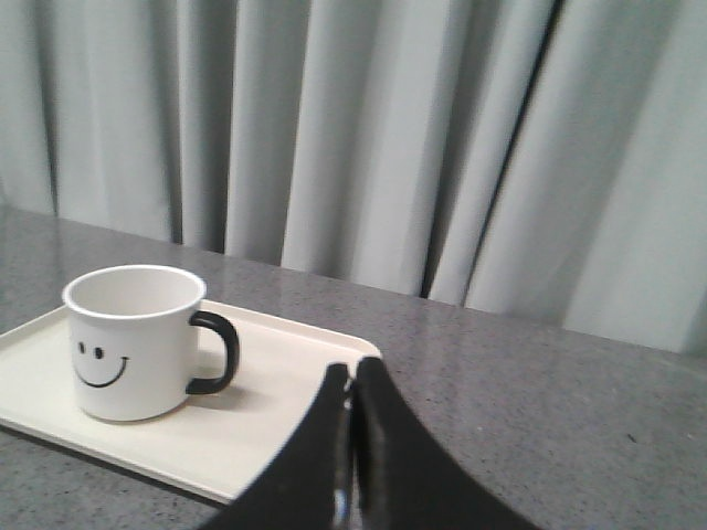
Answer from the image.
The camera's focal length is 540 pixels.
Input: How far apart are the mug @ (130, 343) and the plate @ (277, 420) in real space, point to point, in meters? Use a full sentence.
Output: The real-world distance between the mug @ (130, 343) and the plate @ (277, 420) is approximately 0.123m.
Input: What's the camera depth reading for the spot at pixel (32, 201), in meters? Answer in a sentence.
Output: The distance from the camera to the spot at pixel (32, 201) comes out to 0.791m.
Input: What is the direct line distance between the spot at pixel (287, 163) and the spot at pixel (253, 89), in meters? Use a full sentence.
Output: From the spot at pixel (287, 163) to the spot at pixel (253, 89) it is 0.100m.
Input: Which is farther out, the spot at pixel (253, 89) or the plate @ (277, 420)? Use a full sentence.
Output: Measured from the camera, the farther of the spot at pixel (253, 89) and the plate @ (277, 420) is the spot at pixel (253, 89).
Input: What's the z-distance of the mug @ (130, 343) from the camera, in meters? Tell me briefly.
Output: The mug @ (130, 343) has a depth from the camera of 0.360m.
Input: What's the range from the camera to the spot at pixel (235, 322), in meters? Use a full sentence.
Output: From where the picture was taken, the spot at pixel (235, 322) is about 0.546m away.
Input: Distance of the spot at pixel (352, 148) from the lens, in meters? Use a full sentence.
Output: The spot at pixel (352, 148) appears at a camera distance of 0.662m.
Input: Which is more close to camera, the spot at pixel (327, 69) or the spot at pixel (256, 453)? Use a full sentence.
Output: Looking at the spot at pixel (327, 69) and the spot at pixel (256, 453), what sits nearer the lens is the spot at pixel (256, 453).
